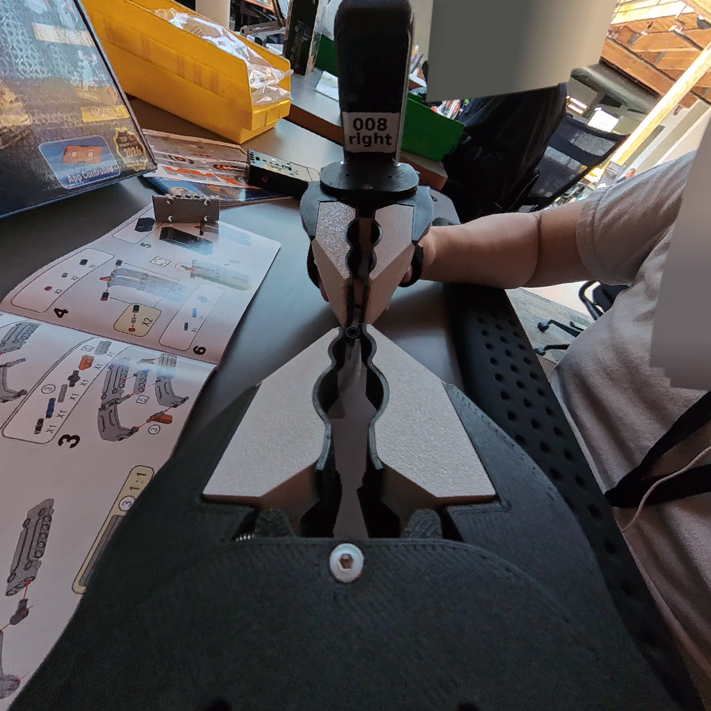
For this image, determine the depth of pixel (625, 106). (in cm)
About 481.5 cm from the camera.

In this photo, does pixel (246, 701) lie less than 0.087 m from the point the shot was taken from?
yes

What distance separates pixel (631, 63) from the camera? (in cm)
Approximately 466.6 cm.

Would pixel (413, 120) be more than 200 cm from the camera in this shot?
no

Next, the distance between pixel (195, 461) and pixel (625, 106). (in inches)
They're about 300.4 in apart.

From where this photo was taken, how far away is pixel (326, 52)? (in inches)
51.3 in or so.

